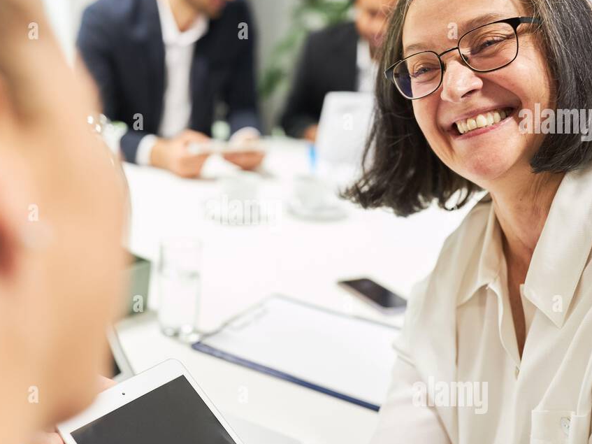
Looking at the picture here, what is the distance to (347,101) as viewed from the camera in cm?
174

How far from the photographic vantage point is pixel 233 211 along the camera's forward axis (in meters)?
1.52

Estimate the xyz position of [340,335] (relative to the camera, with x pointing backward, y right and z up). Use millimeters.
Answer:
(-1016, 63, -163)

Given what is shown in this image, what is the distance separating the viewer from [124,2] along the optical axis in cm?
205

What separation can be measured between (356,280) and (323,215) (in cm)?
35

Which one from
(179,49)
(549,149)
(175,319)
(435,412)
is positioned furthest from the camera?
(179,49)

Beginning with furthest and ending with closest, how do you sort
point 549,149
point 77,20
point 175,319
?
point 77,20
point 175,319
point 549,149

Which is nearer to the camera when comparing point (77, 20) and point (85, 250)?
point (85, 250)

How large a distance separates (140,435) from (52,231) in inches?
13.6

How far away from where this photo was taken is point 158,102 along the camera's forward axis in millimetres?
2155

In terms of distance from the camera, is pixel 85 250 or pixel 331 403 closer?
pixel 85 250

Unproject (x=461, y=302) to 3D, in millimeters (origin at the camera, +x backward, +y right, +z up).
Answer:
(-783, 179, -87)

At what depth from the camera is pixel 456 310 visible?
2.57 ft

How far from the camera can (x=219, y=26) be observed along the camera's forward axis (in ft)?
7.40

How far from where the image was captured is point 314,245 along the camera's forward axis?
138 cm

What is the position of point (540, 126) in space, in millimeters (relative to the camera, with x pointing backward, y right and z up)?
(-671, 222, 87)

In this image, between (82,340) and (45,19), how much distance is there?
0.41 ft

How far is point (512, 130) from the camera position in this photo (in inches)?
26.2

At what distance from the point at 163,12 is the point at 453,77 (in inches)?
63.1

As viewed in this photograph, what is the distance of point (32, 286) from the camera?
10.1 inches

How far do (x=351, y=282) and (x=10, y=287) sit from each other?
3.18ft

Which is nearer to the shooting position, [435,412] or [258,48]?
[435,412]

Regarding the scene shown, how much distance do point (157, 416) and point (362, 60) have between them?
74.8 inches
